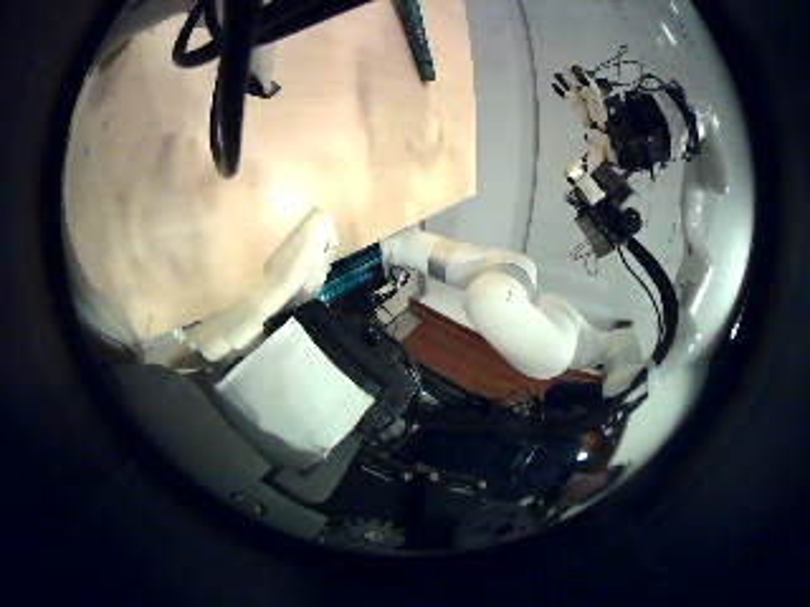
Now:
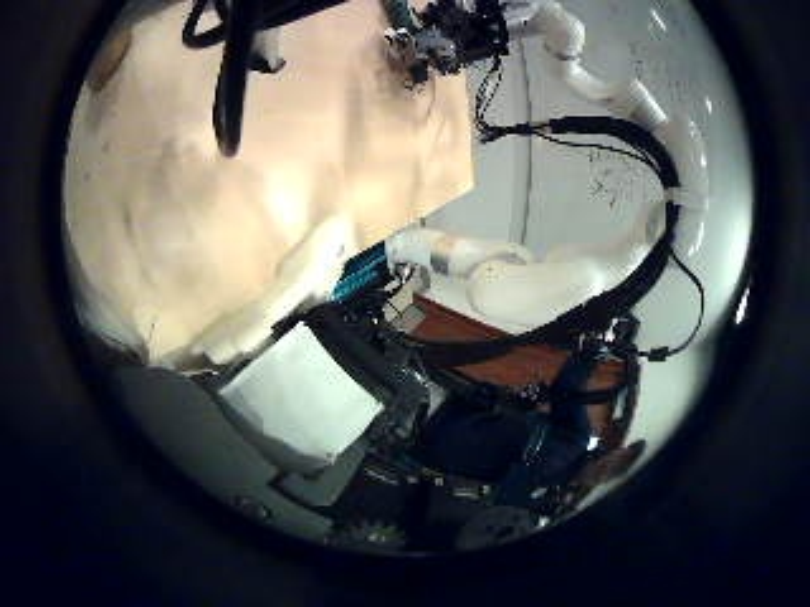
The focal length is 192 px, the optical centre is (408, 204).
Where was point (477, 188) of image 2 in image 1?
[480, 194]
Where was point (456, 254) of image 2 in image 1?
[455, 259]
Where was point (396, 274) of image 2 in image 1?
[391, 277]
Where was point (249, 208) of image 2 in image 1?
[240, 197]
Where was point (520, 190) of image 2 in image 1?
[523, 199]
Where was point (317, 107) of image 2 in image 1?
[319, 97]
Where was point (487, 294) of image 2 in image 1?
[486, 304]
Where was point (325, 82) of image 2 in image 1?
[329, 72]
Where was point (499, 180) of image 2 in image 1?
[503, 187]
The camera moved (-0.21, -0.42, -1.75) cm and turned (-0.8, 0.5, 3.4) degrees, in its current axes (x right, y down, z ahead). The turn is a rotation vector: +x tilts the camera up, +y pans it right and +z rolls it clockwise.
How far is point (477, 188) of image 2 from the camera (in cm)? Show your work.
Match in image 1: (480, 194)
Lens distortion: small
With the camera's turn undone = (480, 194) rotated by (0.8, -0.5, -3.4) degrees = (477, 187)
Shift in y = 187 - 188 = -1 px, too small to triangulate
Depth by eye ≈ 123.0 cm
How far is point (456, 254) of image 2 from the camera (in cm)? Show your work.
Match in image 1: (455, 259)
Lens distortion: small
With the camera's turn undone = (455, 259) rotated by (0.8, -0.5, -3.4) degrees = (456, 253)
Shift in y = 253 - 254 = -1 px, too small to triangulate
Depth by eye ≈ 36.8 cm
